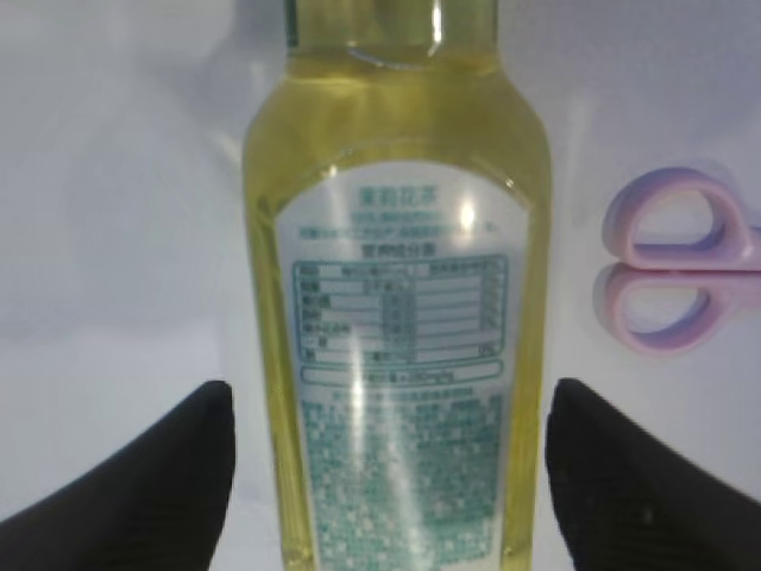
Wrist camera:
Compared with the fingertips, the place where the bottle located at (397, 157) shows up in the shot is higher.
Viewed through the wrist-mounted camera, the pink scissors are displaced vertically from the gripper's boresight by 1.7 cm up.
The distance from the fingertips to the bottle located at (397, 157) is 5.9 cm.
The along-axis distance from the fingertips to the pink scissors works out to 5.5 cm.
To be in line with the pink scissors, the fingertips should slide 9.1 cm to the right.
